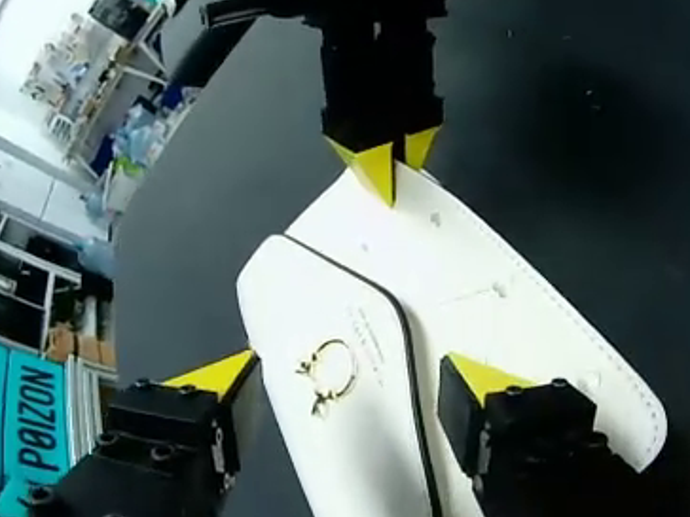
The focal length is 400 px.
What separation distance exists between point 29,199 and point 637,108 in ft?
13.928

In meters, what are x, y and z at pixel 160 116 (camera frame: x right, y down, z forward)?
(-1.853, -1.376, 3.514)

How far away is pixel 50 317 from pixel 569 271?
11.852ft

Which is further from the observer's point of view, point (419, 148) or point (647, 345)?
point (419, 148)

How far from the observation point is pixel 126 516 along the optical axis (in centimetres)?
5.1

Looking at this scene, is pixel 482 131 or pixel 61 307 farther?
pixel 61 307

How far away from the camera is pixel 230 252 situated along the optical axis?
1.190 ft

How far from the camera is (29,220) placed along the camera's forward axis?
278.5 centimetres

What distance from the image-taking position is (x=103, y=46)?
328.3cm

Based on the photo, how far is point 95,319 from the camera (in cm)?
302.0

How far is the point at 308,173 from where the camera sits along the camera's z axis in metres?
0.318

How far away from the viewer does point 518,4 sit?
0.220 metres

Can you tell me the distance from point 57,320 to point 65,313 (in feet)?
0.351

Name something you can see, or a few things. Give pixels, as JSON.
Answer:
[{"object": "small ring clasp", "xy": [328, 374]}]

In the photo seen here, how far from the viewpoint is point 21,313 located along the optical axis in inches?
92.18

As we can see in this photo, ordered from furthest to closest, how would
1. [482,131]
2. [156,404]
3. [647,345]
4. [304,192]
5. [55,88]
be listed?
1. [55,88]
2. [304,192]
3. [482,131]
4. [647,345]
5. [156,404]

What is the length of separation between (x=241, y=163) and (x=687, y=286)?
39.9 cm

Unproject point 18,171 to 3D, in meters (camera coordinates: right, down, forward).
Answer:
(-3.373, -0.789, 3.039)
